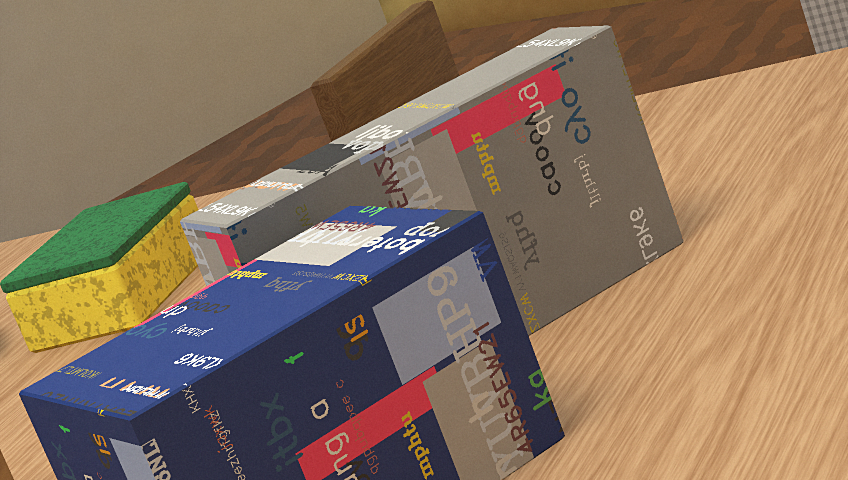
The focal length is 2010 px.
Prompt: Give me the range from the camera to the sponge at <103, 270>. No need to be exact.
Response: 89 cm

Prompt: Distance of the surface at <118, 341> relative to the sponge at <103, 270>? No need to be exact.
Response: 29 cm

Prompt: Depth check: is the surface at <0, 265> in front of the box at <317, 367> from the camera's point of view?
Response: no

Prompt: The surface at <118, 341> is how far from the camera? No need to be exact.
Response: 60 cm

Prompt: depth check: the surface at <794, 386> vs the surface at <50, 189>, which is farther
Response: the surface at <50, 189>

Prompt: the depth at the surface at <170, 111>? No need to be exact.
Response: 472 cm

